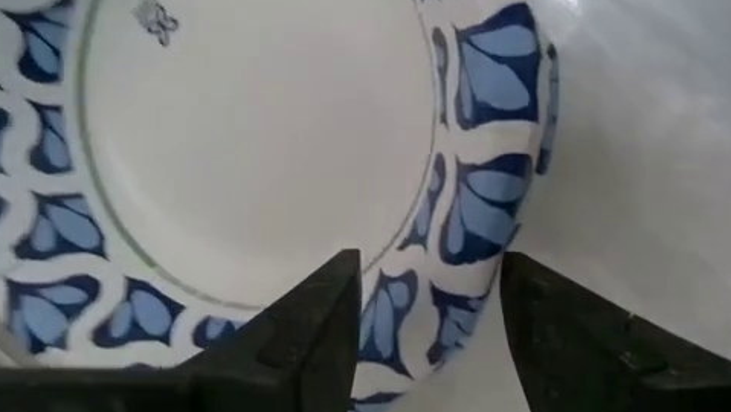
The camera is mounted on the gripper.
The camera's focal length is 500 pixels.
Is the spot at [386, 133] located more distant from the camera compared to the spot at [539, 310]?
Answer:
yes
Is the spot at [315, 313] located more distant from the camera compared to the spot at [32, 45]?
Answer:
no
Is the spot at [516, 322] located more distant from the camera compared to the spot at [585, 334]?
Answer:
yes
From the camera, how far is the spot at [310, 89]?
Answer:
~0.138 m
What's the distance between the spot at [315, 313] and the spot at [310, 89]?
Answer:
~0.080 m
